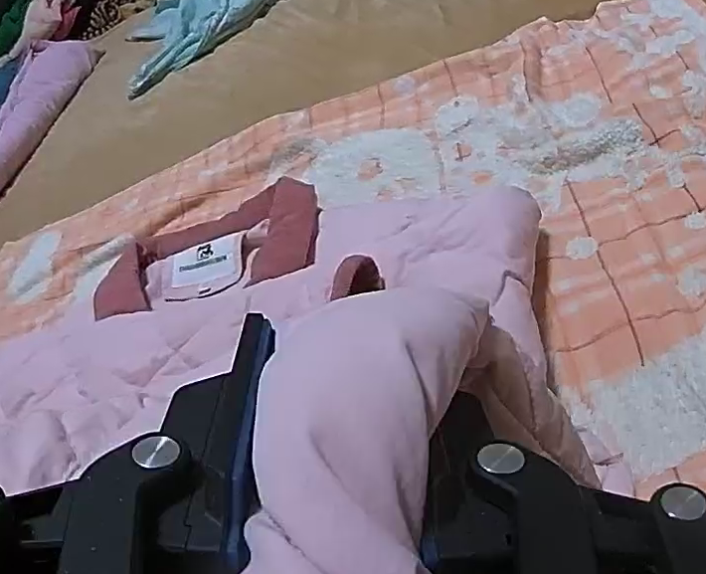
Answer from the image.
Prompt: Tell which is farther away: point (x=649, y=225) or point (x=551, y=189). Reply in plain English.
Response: Between point (x=649, y=225) and point (x=551, y=189), the more distant from the lens is point (x=551, y=189).

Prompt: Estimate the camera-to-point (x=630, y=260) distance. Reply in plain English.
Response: The z-distance from the camera to point (x=630, y=260) is 362mm.

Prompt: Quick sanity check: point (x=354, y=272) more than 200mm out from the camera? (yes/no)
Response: Yes.

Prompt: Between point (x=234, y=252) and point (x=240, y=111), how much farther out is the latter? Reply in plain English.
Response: The additional distance from the camera to point (x=240, y=111), beyond point (x=234, y=252), is 260mm.

